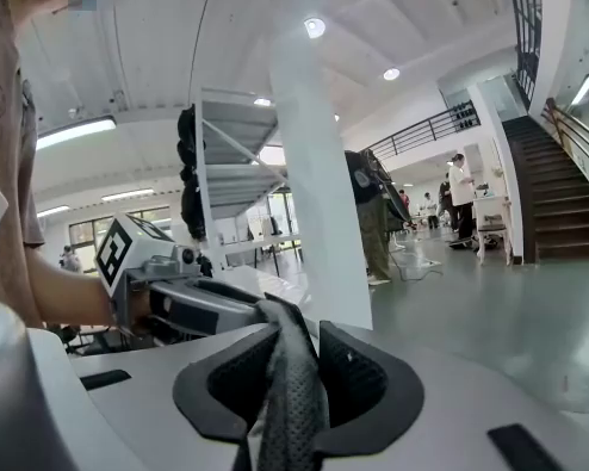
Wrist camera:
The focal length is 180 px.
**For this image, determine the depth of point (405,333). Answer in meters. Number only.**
0.922

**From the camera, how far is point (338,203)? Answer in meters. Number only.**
0.823

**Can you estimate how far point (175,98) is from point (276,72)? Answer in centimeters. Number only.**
161.2

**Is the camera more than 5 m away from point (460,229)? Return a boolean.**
False

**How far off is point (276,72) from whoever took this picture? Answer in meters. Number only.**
0.847

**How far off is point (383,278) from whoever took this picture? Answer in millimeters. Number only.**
1824

